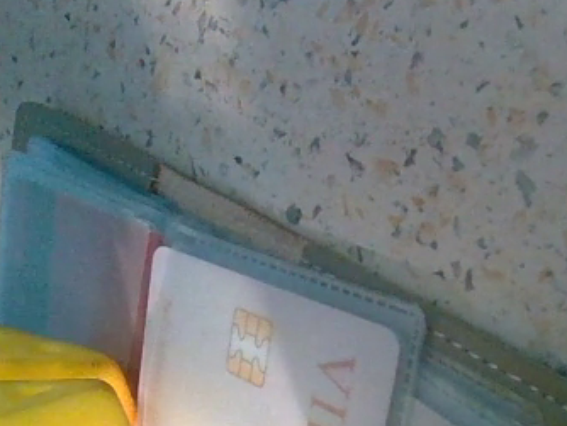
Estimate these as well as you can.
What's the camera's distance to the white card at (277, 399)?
approx. 11 cm
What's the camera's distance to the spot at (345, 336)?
approx. 10 cm
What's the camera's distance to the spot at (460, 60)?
approx. 9 cm
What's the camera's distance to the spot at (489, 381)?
approx. 8 cm
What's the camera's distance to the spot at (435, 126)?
approx. 9 cm
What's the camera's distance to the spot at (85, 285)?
approx. 15 cm
